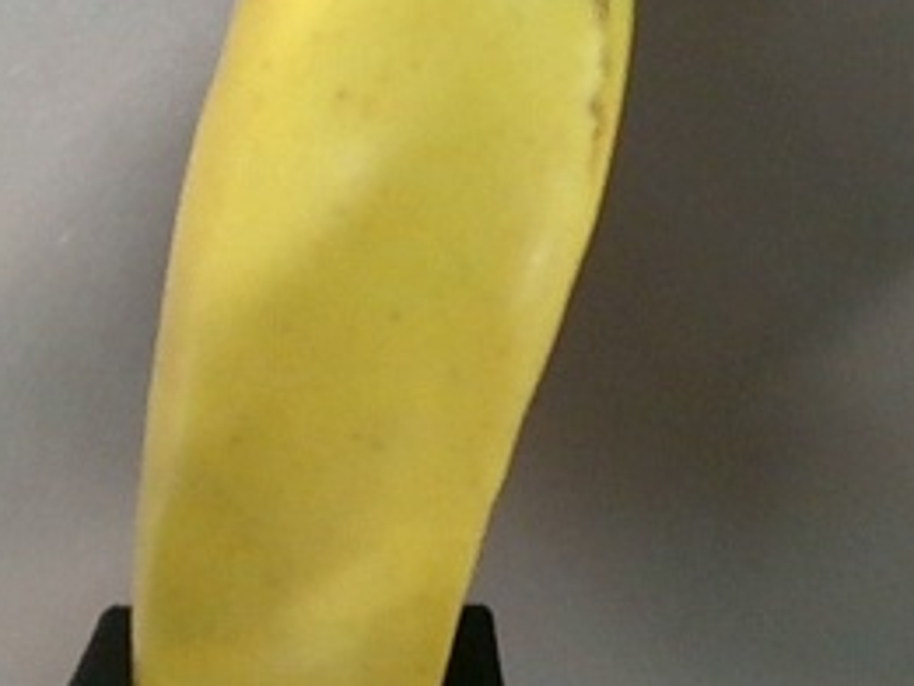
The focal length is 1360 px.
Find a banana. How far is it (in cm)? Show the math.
Location: (397, 166)
Endpoints: (163, 308), (527, 398)
Size in pixels = sqrt((527 - 163)^2 + (398 - 308)^2) = 375 px
Physical size: about 3.4 cm
Depth = focal length * physical size / size in pixels = 1360 * 3.4 / 375 = 12.3 cm
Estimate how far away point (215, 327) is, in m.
0.121
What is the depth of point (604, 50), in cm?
11.3
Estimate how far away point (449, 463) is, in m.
0.123
